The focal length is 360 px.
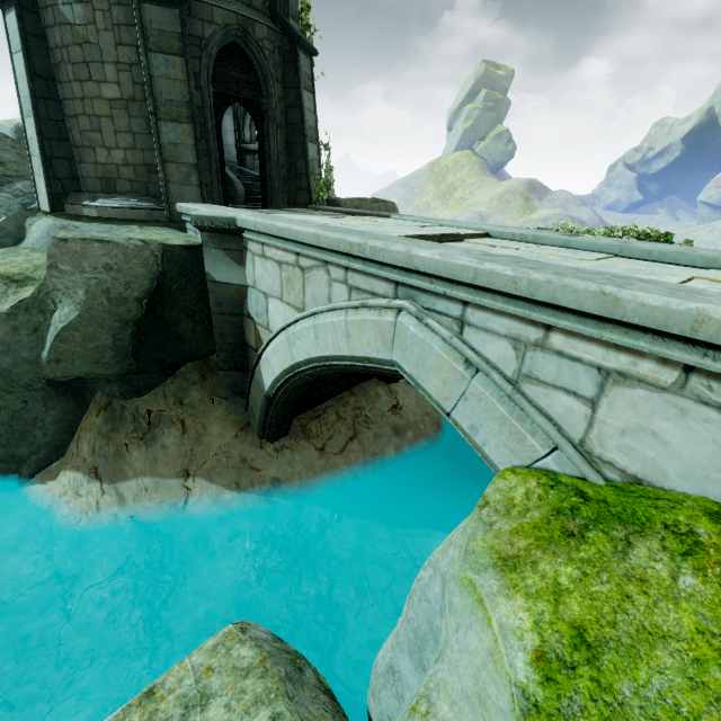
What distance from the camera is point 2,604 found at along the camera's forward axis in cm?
597

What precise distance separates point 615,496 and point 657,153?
8297 centimetres

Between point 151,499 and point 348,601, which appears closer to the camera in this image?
point 348,601

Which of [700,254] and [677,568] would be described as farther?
[700,254]

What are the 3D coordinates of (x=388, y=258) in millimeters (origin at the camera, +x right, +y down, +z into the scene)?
(272, -1005, 3553)

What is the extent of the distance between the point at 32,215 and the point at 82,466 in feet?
22.4

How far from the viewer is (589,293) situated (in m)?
2.29

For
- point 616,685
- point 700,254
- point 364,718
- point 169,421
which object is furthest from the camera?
point 169,421

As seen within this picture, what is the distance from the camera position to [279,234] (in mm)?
5020

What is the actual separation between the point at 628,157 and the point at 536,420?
8382 centimetres

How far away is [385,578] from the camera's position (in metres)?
6.67

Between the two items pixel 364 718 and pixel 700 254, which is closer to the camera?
pixel 700 254

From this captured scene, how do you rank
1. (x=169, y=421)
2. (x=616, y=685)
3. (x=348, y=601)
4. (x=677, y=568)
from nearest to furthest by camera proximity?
(x=616, y=685), (x=677, y=568), (x=348, y=601), (x=169, y=421)

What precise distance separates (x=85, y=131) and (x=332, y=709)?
462 inches

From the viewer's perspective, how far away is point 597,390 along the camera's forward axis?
250 centimetres

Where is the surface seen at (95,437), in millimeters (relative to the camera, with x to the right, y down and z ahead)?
(-5100, 1483, 6930)

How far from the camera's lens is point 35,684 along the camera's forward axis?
513cm

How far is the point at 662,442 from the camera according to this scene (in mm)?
2279

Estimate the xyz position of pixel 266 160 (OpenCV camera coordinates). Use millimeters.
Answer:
(-2562, -5447, 9820)

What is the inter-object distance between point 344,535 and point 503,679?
216 inches

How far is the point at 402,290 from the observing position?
3.66m

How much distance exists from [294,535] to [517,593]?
558 cm

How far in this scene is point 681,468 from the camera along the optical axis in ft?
7.34
